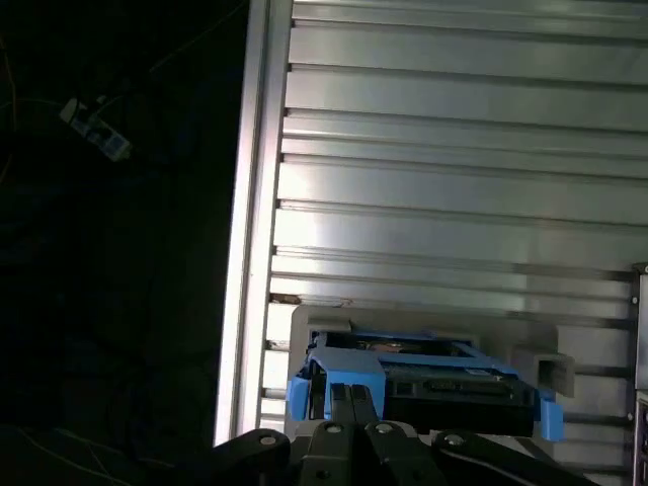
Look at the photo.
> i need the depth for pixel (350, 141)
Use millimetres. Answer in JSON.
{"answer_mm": 342}
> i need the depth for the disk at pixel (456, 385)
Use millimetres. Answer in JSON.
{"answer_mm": 180}
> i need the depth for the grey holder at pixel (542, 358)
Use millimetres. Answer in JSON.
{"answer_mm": 287}
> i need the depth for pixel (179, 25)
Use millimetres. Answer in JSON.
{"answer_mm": 1206}
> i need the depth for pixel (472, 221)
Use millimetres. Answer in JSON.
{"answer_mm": 336}
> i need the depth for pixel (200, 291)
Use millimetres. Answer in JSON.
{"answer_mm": 1164}
